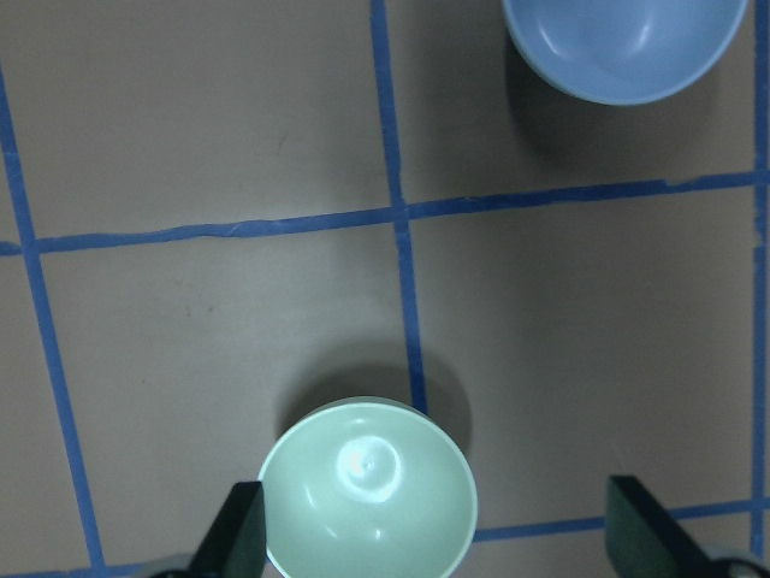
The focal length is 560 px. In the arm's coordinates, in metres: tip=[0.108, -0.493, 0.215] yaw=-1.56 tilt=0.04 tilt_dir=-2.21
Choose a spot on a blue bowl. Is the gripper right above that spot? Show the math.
Blue bowl: at (605, 51)
Spot straight below the gripper: (397, 331)
Error right in the picture: about 0.130 m
Error up in the picture: about 0.174 m
Picture right, in the arm's axes = (cos(yaw), sin(yaw)) = (cos(-1.56), sin(-1.56)) = (0.011, -1.000)
Picture up, in the arm's axes = (-sin(yaw), cos(yaw)) = (1.000, 0.011)
Move = error right * picture right + error up * picture up = 0.130 * (0.011, -1.000) + 0.174 * (1.000, 0.011) = (0.175, -0.128) m
Target = tip + move = (0.108, -0.493) + (0.175, -0.128) = (0.283, -0.621) m
Distance to move = sqrt(0.175^2 + (-0.128)^2) = 0.217 m
Lined up (within 0.02 m)? 0.217 >= 0.02, so no
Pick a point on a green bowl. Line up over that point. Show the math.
Green bowl: at (369, 488)
Spot straight below the gripper: (397, 331)
Error right in the picture: about -0.022 m
Error up in the picture: about -0.110 m
Picture right, in the arm's axes = (cos(yaw), sin(yaw)) = (cos(-1.56), sin(-1.56)) = (0.011, -1.000)
Picture up, in the arm's axes = (-sin(yaw), cos(yaw)) = (1.000, 0.011)
Move = error right * picture right + error up * picture up = -0.022 * (0.011, -1.000) + (-0.110) * (1.000, 0.011) = (-0.110, 0.021) m
Target = tip + move = (0.108, -0.493) + (-0.110, 0.021) = (-0.002, -0.472) m
Distance to move = sqrt((-0.110)^2 + 0.021^2) = 0.112 m
Lined up before the move (within 0.02 m)? 0.112 >= 0.02, so no
